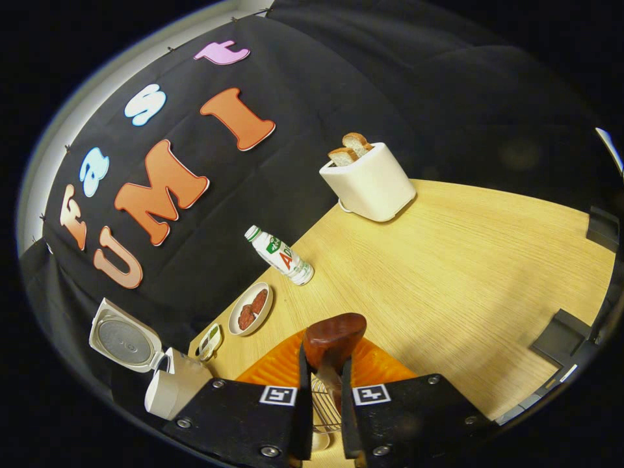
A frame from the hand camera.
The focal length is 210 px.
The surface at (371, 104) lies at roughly 641 millimetres from the camera.
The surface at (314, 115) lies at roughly 618 millimetres from the camera.
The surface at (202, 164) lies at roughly 587 millimetres from the camera.
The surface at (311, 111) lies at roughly 610 millimetres from the camera.
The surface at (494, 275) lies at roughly 165 millimetres from the camera.
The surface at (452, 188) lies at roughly 327 millimetres from the camera.
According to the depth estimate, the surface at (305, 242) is 631 millimetres from the camera.
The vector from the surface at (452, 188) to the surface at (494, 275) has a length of 235 millimetres.
